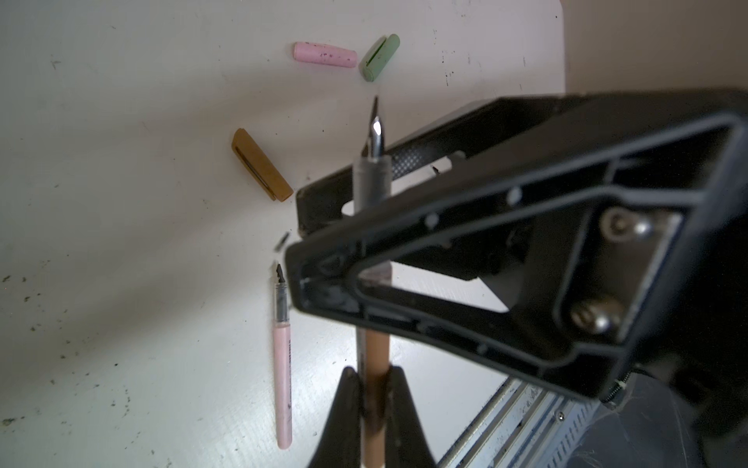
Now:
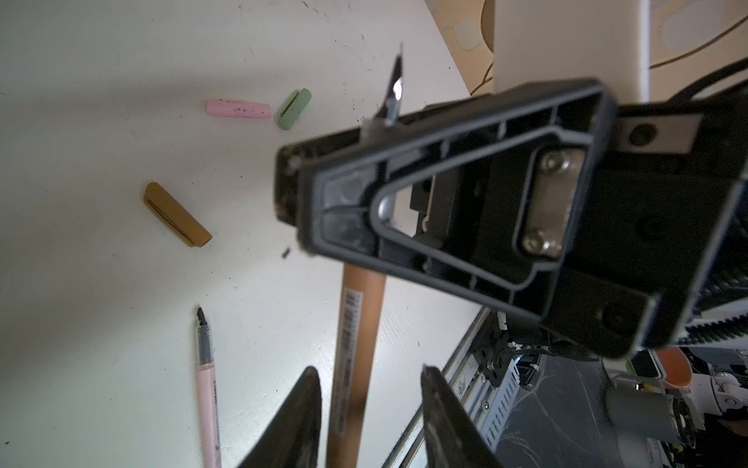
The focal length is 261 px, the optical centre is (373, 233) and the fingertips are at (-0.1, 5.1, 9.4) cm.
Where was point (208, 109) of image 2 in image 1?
[295, 53]
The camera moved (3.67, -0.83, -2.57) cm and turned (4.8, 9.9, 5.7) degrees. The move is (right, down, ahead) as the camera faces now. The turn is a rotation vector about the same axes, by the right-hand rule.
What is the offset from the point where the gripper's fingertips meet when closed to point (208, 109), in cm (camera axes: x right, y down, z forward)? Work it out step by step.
In image 1: (295, 53)
Lens distortion: small, but non-square pixels can throw off triangulation
Depth: about 24.6 cm
Right of the camera: about -15.6 cm
Down from the camera: about -11.0 cm
From the fingertips = (right, down, depth) - fingertips = (-15.6, -11.0, 24.6) - (-0.1, 5.1, 9.4) = (-15.5, -16.1, 15.2) cm
Between the fingers? no
